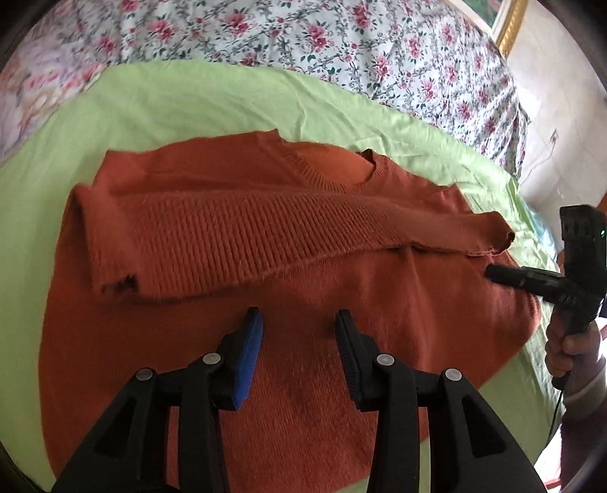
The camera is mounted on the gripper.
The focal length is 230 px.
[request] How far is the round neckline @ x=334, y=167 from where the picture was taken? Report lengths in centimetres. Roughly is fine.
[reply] About 25 centimeters.
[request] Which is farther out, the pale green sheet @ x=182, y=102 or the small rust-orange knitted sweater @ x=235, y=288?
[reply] I think the pale green sheet.
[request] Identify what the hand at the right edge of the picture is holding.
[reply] It is holding a black gripper-like device.
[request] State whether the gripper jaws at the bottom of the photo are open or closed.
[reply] The gripper jaws are open.
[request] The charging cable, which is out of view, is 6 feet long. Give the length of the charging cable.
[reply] The charging cable is 6 feet long.
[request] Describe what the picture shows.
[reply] A rust-orange sweater, partly folded, lies on a pale green sheet beside a floral-print fabric, with black gripper jaws at the bottom and a hand holding a black device on the right.
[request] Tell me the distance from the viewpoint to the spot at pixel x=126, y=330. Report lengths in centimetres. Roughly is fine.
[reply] Estimated at 9 centimeters.
